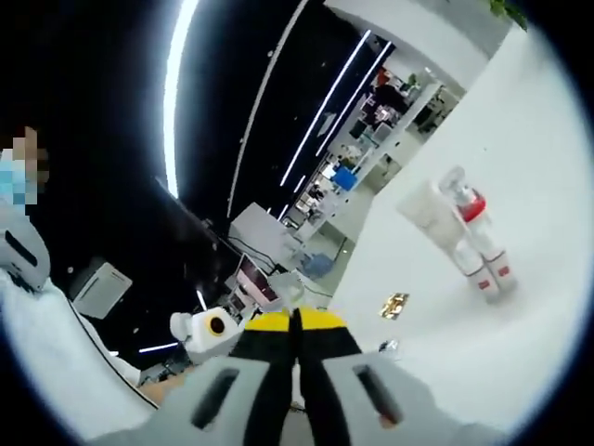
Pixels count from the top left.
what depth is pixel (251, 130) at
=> 10.3 ft or so.
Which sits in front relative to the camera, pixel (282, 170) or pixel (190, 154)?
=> Should be pixel (190, 154).
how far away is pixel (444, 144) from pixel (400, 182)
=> Close to 1.1 ft.
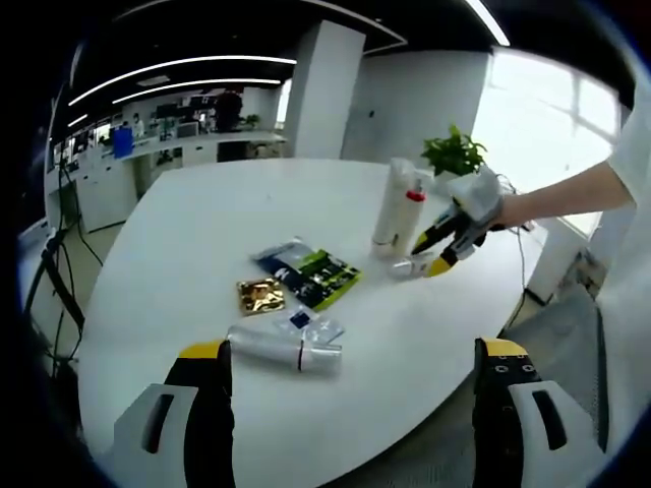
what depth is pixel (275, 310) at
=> 0.9 ft or so.
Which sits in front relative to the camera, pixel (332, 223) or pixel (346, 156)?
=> Should be pixel (332, 223).
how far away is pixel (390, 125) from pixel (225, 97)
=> Close to 10.1 ft.
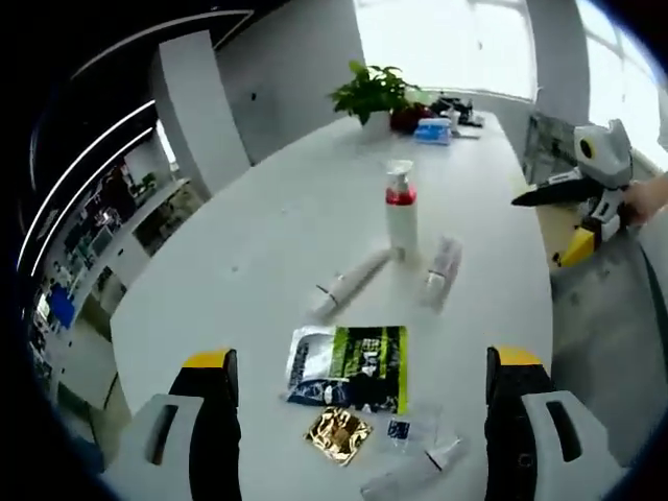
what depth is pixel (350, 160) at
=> 2.4 ft or so.
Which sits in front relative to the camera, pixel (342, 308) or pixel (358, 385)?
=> Should be pixel (358, 385).
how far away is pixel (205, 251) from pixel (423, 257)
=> Close to 1.9 ft.
